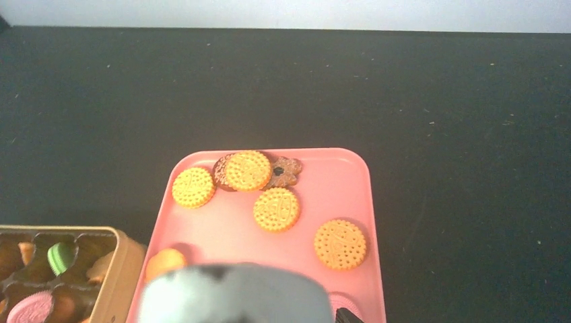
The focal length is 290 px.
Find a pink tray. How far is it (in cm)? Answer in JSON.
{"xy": [213, 231], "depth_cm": 29.7}
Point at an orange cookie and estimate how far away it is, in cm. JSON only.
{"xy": [339, 243], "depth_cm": 26.4}
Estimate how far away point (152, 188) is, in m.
0.339
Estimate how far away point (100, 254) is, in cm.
27.7
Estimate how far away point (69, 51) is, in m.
0.532
